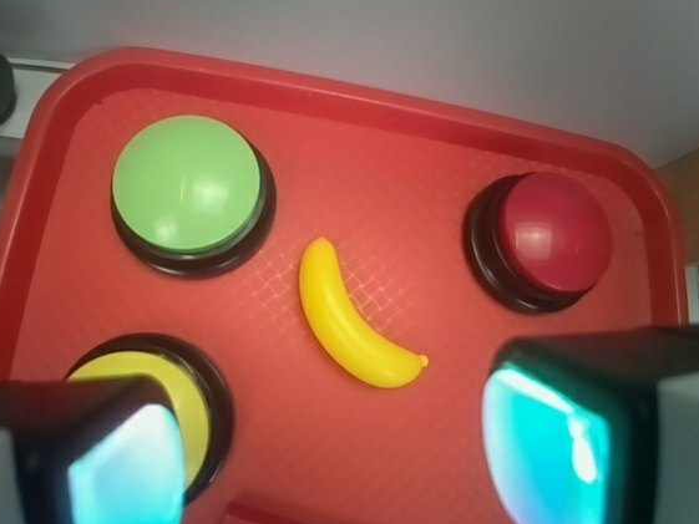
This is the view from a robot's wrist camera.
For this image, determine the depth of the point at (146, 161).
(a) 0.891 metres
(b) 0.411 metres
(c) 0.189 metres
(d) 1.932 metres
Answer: (c)
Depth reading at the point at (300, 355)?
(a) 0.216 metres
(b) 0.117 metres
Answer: (a)
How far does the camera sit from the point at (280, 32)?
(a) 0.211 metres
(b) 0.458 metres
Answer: (a)
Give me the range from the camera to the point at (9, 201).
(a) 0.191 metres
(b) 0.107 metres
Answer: (a)
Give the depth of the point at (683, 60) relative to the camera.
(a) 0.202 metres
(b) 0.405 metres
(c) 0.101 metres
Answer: (a)
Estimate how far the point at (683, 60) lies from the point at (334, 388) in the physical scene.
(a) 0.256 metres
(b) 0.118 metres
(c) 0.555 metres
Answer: (a)
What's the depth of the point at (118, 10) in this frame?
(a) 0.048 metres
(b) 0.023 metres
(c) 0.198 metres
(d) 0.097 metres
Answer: (c)
